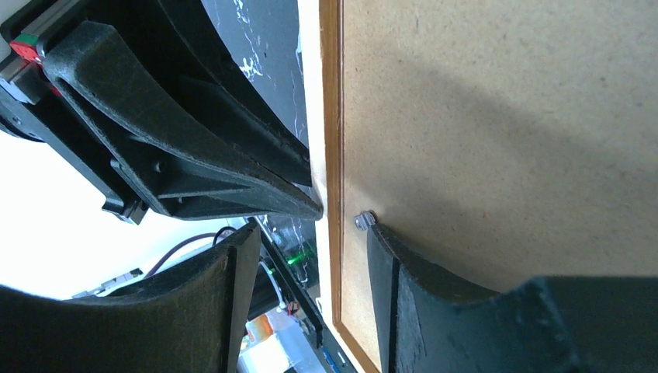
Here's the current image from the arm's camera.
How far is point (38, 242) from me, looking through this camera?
Somewhere near 569 millimetres.
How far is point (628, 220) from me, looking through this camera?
Somewhere near 66 millimetres.
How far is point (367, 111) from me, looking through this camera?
Somewhere near 124 millimetres.
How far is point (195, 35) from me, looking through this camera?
Somewhere near 133 millimetres.
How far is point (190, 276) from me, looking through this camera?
Somewhere near 85 millimetres.
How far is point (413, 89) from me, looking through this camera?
Somewhere near 100 millimetres.
